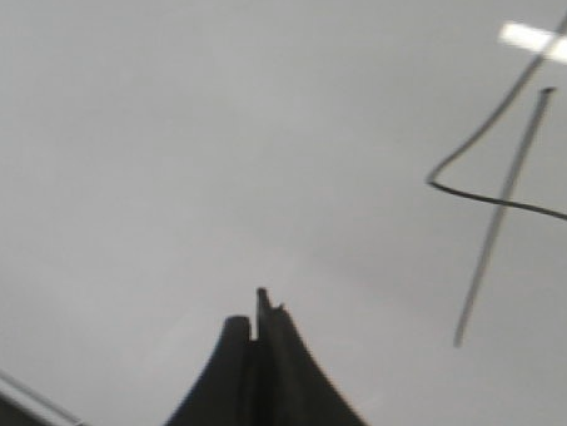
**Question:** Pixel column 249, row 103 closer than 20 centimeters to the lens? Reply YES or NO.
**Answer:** NO

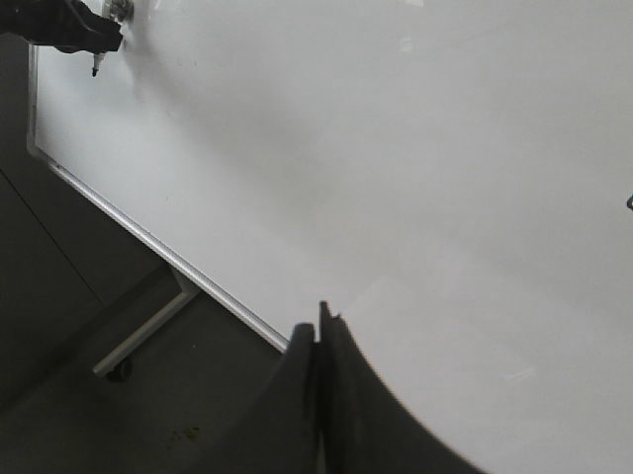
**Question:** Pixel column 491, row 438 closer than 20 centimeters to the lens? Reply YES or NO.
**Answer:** NO

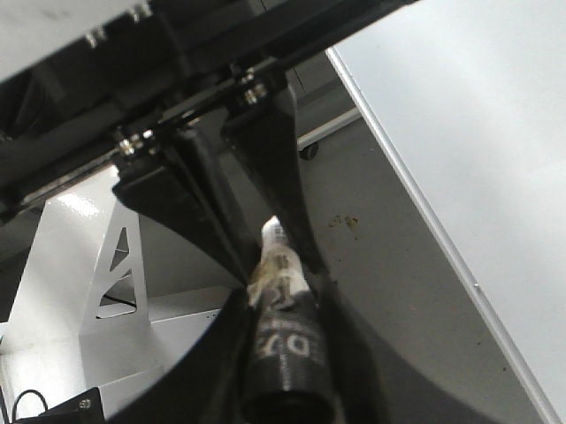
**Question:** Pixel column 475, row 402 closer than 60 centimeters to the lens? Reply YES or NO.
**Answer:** NO

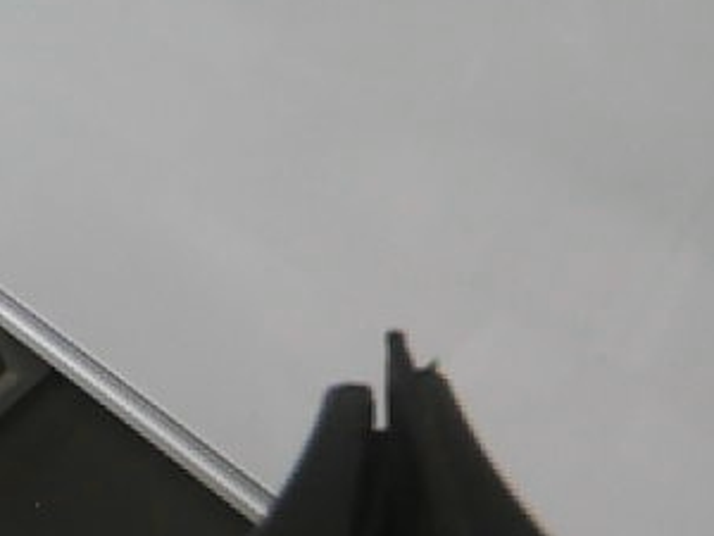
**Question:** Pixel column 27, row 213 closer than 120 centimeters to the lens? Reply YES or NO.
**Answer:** YES

